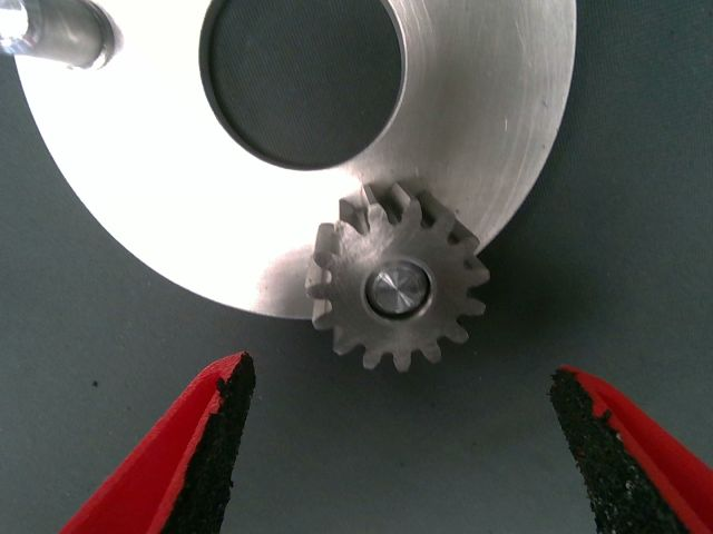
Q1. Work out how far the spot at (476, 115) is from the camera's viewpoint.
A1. Around 10.4 centimetres.

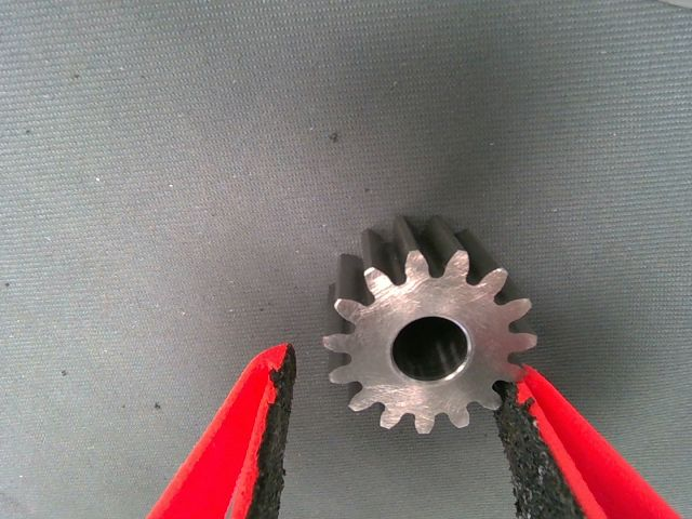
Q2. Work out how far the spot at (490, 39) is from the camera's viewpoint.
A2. Around 8.2 centimetres.

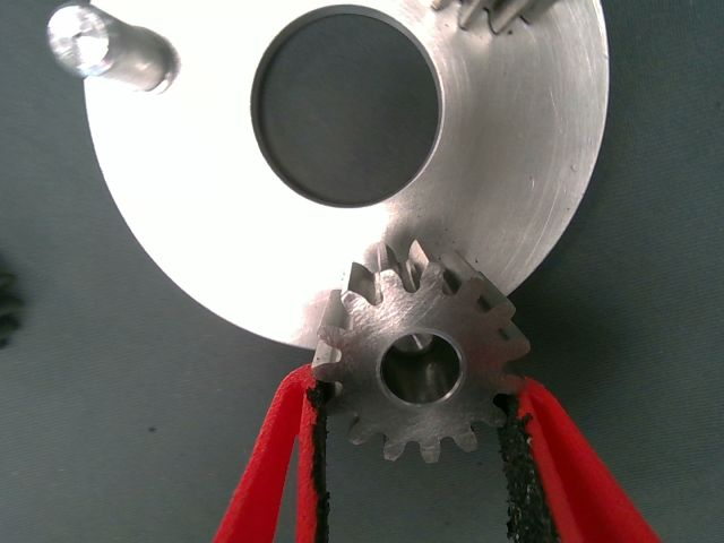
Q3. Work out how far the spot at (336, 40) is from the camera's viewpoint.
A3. Around 10.8 centimetres.

